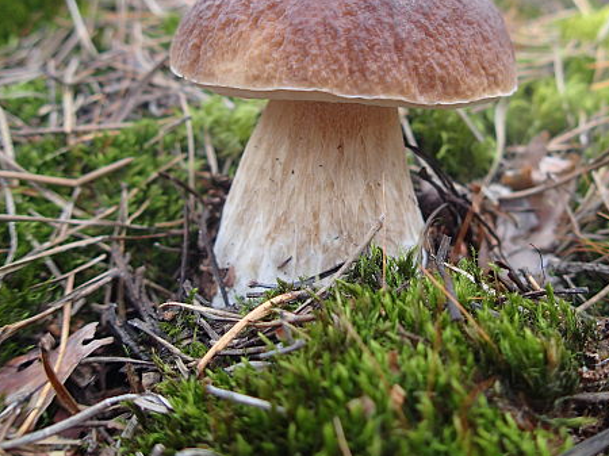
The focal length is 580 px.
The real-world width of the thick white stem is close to 2.4 in.
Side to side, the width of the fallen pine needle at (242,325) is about 0.1 in.
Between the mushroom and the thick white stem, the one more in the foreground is the mushroom.
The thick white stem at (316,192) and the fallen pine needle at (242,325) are 1.9 in apart.
